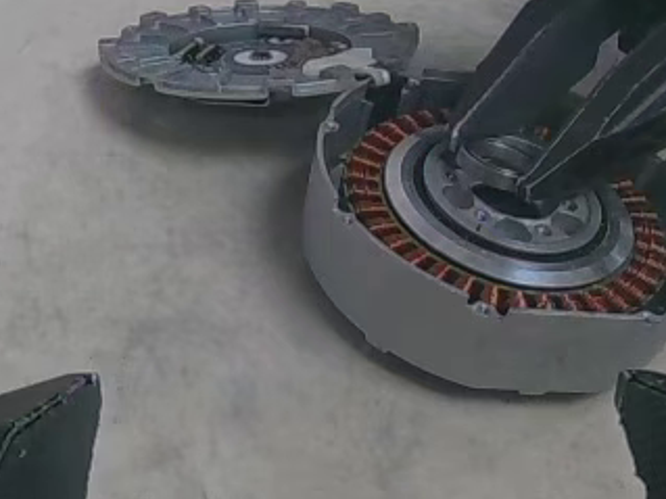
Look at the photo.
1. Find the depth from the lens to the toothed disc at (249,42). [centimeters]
22.4cm
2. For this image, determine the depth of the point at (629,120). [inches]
7.0in
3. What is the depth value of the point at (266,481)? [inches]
5.5in
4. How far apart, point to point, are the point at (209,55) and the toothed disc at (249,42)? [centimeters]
1.6cm
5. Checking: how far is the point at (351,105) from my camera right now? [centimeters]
18.7cm
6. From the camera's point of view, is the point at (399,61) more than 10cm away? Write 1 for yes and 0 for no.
1
